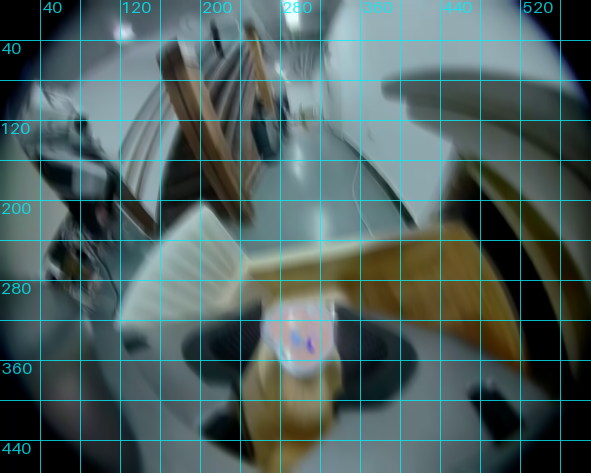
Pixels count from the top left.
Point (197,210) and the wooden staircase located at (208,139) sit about 85.3cm from each other.
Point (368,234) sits 89.3cm from the camera.
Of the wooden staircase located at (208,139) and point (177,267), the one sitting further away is the wooden staircase located at (208,139).
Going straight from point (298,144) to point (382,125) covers 183.8cm.
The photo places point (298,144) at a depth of 240.7cm.
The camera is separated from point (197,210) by 9.6cm.
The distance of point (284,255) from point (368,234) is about 89.4cm.
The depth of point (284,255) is 14.0cm.
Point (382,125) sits 93.3cm from the camera.
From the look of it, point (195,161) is 130.3cm from the camera.
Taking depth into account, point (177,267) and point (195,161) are 191.8cm apart.
